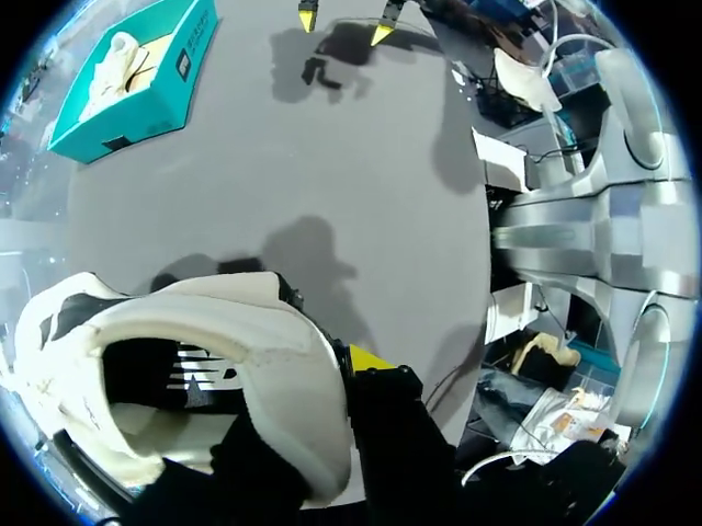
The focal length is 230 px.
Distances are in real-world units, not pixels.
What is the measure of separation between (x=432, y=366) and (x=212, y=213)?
0.51 meters

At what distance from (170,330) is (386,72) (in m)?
0.55

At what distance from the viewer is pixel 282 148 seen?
33.7 cm

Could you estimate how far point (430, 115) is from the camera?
396 mm

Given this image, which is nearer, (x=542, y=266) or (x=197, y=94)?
(x=197, y=94)

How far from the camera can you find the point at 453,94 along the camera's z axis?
41.0 cm

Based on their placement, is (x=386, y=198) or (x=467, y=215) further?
(x=467, y=215)

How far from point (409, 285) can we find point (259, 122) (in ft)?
1.28

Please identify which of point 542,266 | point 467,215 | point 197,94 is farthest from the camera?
point 542,266

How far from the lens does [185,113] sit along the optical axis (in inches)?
11.00

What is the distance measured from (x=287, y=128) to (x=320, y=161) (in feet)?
0.28

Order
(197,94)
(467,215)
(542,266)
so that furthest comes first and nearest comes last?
(542,266)
(467,215)
(197,94)

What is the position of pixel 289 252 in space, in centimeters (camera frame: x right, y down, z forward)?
(-8.4, -1.5, 35.2)

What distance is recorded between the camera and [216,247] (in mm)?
323

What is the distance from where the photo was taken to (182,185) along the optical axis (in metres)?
0.30

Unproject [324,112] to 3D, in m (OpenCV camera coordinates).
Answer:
(-0.034, -0.265, 0.348)

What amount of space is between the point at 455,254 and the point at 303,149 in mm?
344

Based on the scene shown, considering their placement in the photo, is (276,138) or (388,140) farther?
(388,140)

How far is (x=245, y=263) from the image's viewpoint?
0.34 m

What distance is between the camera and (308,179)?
351mm

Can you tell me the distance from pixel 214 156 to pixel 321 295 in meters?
0.29

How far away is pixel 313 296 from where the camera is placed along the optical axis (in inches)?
14.35

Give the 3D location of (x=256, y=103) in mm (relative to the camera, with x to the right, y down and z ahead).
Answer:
(-154, -280, 318)
